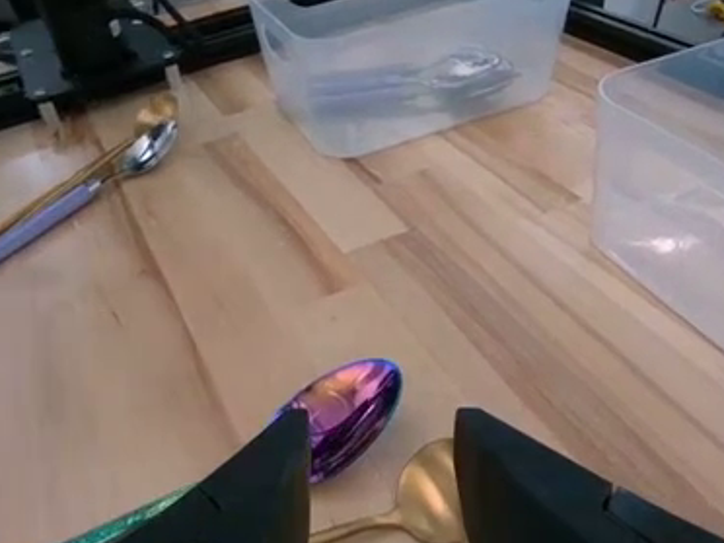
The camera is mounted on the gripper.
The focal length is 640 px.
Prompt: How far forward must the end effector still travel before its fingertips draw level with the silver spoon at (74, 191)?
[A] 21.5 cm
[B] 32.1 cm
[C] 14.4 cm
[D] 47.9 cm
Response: [B]

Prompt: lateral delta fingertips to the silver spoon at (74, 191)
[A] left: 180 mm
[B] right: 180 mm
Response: [A]

